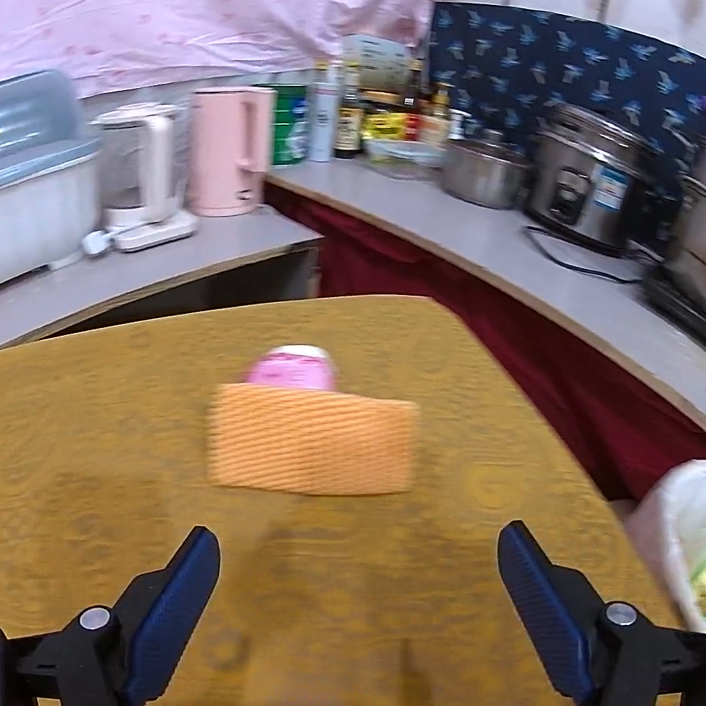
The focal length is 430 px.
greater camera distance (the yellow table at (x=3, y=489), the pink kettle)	the pink kettle
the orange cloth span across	6.9 centimeters
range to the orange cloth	27.4 centimeters
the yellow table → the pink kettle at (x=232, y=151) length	64.1 centimeters
